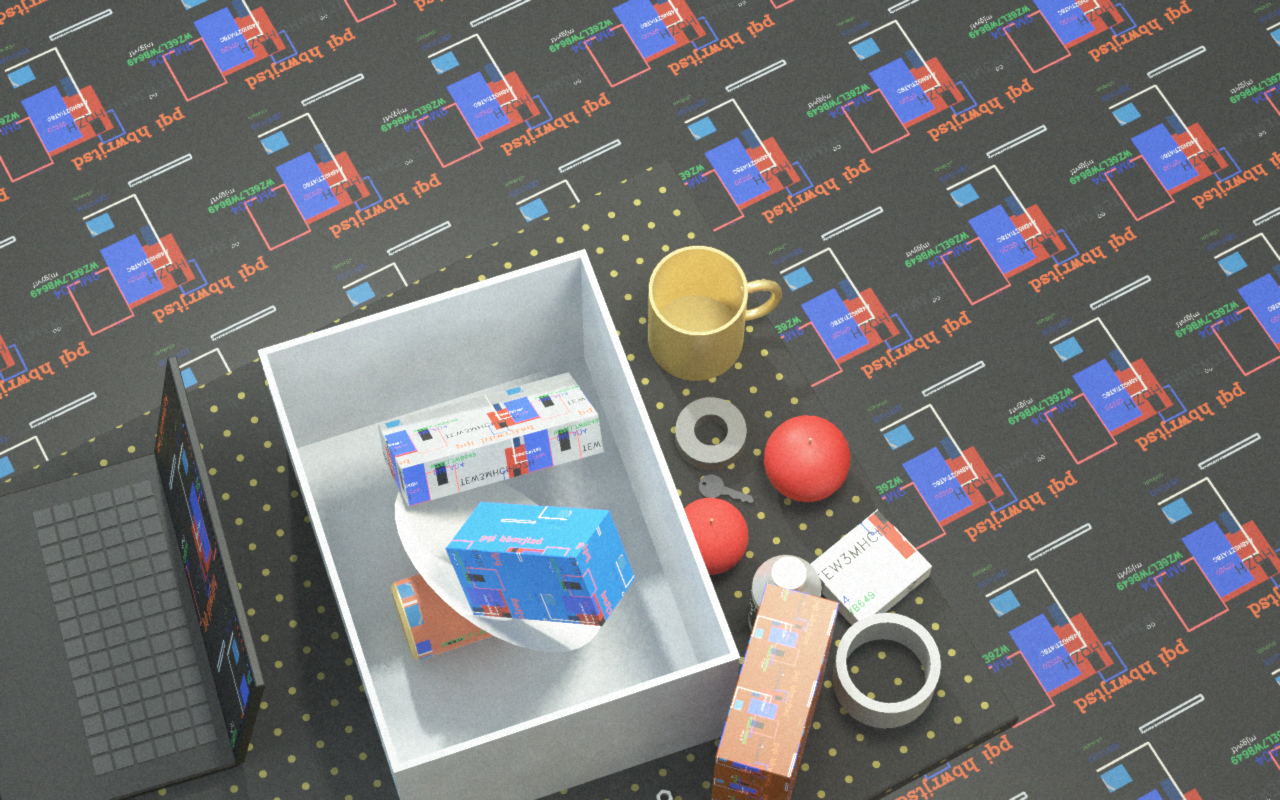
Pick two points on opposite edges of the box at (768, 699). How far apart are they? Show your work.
Actual size ≈ 6.6 cm
Endpoints: (735, 690), (813, 711)
Apparent size = √((813 − 735)² + (711 − 690)²) = 81 px
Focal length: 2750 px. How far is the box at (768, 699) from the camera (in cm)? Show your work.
Depth = focal length × actual size / apparent size = 2750 × 6.6 / 81 = 224.1 cm
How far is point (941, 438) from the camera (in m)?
3.584
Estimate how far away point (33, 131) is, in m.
3.759
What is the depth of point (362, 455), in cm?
258.6
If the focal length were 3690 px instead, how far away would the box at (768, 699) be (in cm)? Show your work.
Depth = focal length × actual size / apparent size = 3690 × 6.6 / 81 = 300.7 cm
